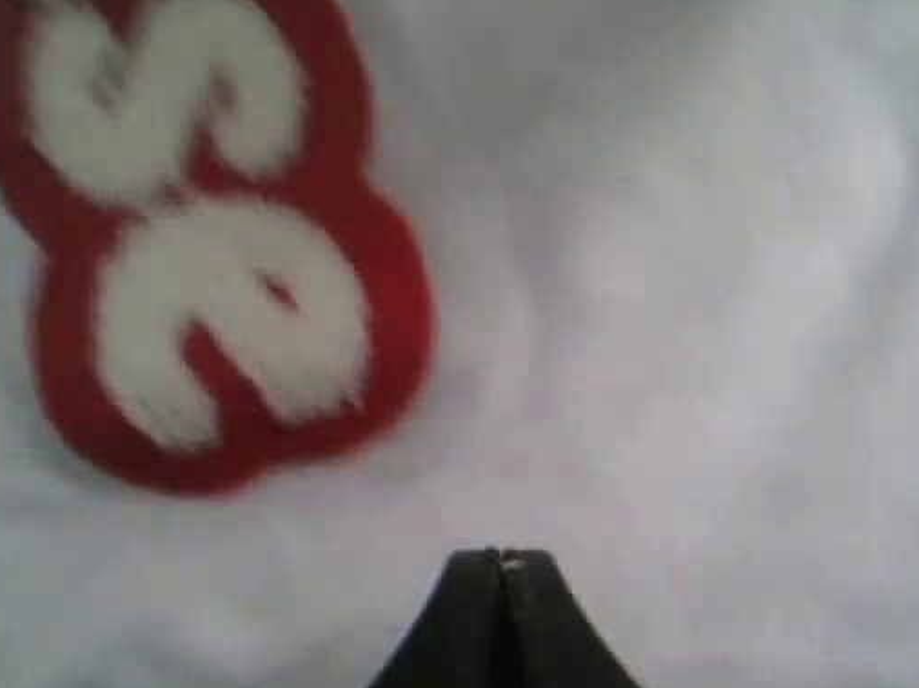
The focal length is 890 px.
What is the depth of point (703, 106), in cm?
16.8
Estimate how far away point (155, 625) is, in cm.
14.5
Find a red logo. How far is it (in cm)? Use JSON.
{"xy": [235, 314], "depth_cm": 14.5}
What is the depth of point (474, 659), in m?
0.088
